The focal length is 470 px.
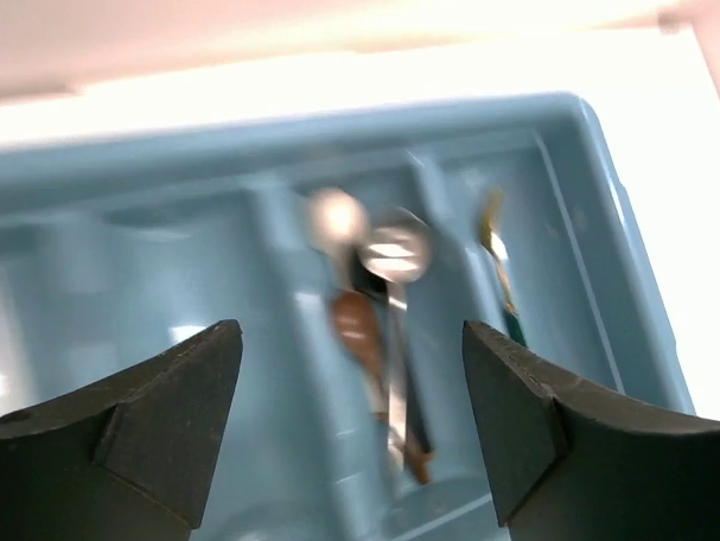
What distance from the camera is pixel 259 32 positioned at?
0.349m

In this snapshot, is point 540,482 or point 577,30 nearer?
point 540,482

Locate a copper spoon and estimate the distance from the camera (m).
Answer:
[357,326], 0.335 m

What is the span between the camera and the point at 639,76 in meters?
0.520

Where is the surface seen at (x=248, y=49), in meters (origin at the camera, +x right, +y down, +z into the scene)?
(-0.087, -0.173, 0.364)

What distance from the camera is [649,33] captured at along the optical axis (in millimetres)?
542

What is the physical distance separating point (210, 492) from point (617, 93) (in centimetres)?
54.9

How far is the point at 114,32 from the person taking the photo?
0.302 metres

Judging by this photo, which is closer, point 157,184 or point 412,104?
point 157,184

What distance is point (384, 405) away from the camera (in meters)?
0.344

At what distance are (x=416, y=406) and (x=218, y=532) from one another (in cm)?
16.0

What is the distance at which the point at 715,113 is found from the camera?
54.7 cm

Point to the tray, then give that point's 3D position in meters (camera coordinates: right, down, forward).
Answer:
[600,226], at (0.187, -0.035, 0.357)

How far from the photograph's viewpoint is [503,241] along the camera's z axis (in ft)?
1.330

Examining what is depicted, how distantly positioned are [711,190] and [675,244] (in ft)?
0.316

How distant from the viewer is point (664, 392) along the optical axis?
0.336 metres

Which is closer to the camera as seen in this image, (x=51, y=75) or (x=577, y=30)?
(x=51, y=75)

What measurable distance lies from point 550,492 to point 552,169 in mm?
356

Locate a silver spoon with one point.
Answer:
(395, 252)

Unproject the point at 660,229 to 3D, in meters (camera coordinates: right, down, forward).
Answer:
(0.318, -0.043, 0.484)

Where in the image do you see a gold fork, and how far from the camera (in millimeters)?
(496, 243), 404 millimeters

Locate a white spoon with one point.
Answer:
(336, 214)
